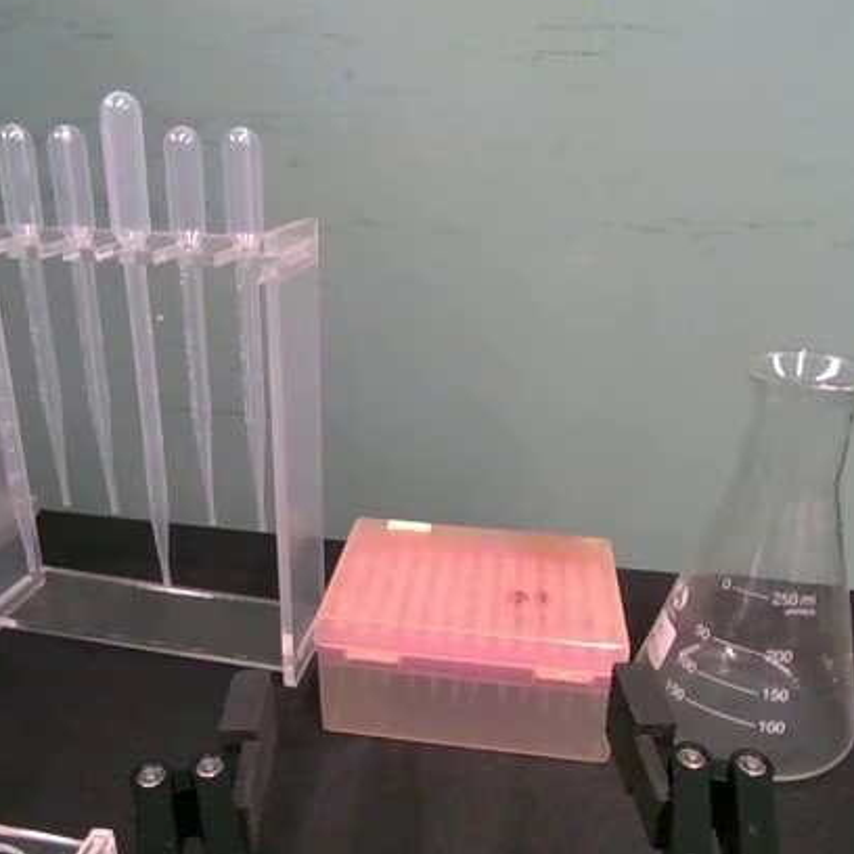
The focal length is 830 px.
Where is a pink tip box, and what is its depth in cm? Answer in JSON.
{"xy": [480, 639], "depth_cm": 29.9}
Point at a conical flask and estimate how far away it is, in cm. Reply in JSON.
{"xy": [750, 645], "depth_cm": 29.0}
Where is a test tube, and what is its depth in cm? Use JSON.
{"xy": [68, 151], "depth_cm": 30.1}
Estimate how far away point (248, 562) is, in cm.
45.2
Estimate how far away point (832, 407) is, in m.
0.270
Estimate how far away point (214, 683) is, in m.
0.354
